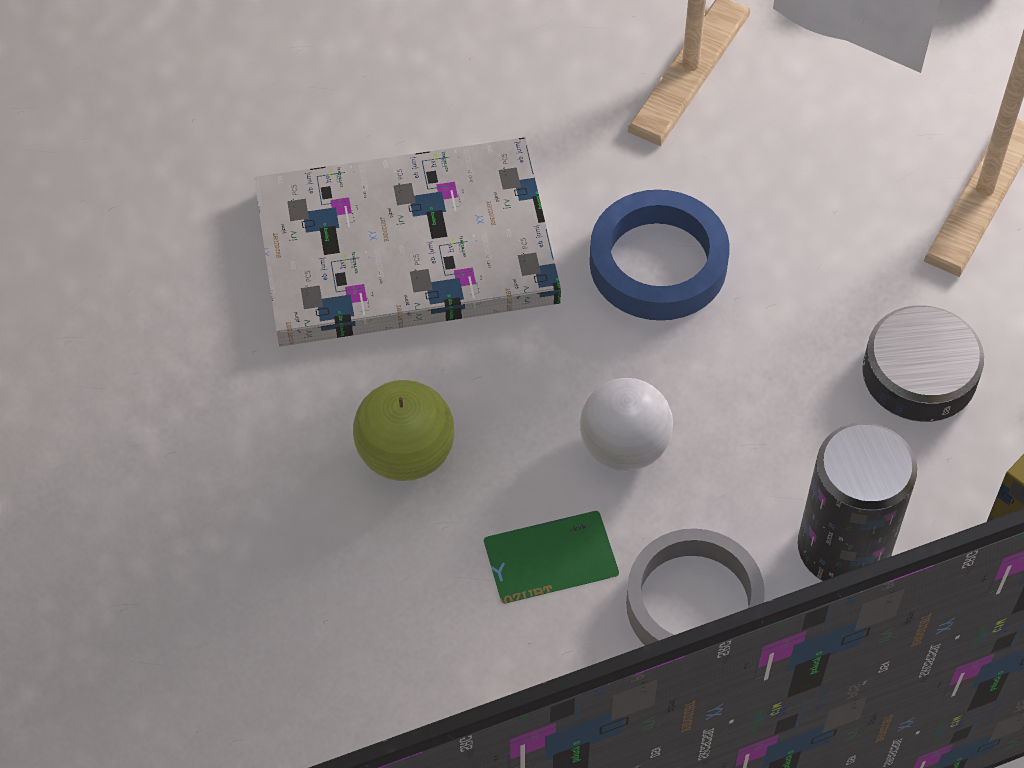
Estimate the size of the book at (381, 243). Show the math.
Real size ≈ 21.5 cm
Edge pixels: (266, 261), (544, 219)
Size in the image = sqrt((544 - 266)^2 + (261 - 219)^2) = 281 px
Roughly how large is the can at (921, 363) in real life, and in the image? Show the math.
Real size ≈ 8.4 cm
Edge pixels: (867, 345), (978, 382)
Size in the image = sqrt((978 - 867)^2 + (382 - 345)^2) = 117 px
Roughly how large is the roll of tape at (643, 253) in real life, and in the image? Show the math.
Real size ≈ 10.4 cm
Edge pixels: (590, 249), (727, 260)
Size in the image = sqrt((727 - 590)^2 + (260 - 249)^2) = 137 px
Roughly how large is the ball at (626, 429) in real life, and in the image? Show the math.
Real size ≈ 6.5 cm
Edge pixels: (626, 378), (626, 470)
Size in the image = 470 - 378 = 92 px
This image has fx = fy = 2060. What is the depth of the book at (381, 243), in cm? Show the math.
Distance = focal length * real size / size in the image = 2060 * 21.5 / 281 = 157.6 cm
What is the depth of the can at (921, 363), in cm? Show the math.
Distance = focal length * real size / size in the image = 2060 * 8.4 / 117 = 147.9 cm
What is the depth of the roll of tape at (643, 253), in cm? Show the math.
Distance = focal length * real size / size in the image = 2060 * 10.4 / 137 = 156.4 cm
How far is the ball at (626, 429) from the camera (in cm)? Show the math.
Distance = focal length * real size / size in the image = 2060 * 6.5 / 92 = 145.5 cm
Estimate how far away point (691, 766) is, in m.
1.070
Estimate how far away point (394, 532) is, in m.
1.467
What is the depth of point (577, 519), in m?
1.471
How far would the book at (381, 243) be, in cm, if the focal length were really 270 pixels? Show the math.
Distance = focal length * real size / size in the image = 270 * 21.5 / 281 = 20.7 cm
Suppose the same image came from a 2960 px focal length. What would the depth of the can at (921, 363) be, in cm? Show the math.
Distance = focal length * real size / size in the image = 2960 * 8.4 / 117 = 212.5 cm
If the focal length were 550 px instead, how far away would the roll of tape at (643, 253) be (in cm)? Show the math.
Distance = focal length * real size / size in the image = 550 * 10.4 / 137 = 41.8 cm
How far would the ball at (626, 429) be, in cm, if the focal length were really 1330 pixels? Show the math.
Distance = focal length * real size / size in the image = 1330 * 6.5 / 92 = 94.0 cm
